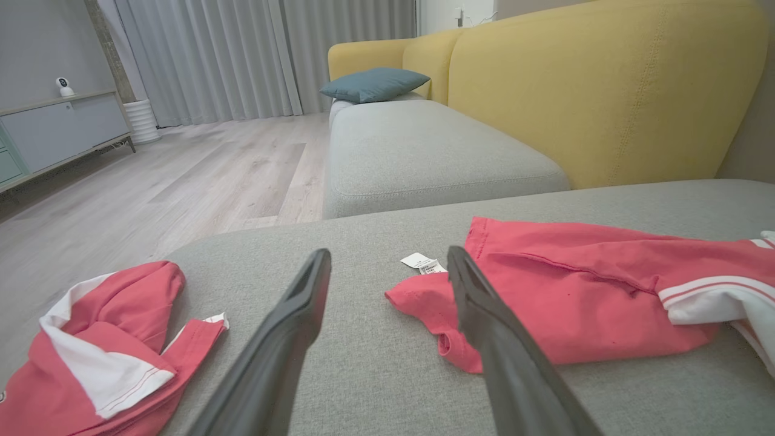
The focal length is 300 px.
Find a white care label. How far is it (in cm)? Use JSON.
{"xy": [415, 261], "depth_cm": 32.6}
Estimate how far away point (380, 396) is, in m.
0.206
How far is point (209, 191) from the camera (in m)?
1.567
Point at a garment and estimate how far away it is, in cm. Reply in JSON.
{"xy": [98, 385], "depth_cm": 19.4}
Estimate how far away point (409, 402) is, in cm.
20.1
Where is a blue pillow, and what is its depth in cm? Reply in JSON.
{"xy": [380, 83], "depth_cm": 159.1}
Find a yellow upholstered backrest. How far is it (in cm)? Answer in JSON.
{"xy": [614, 80], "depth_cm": 56.9}
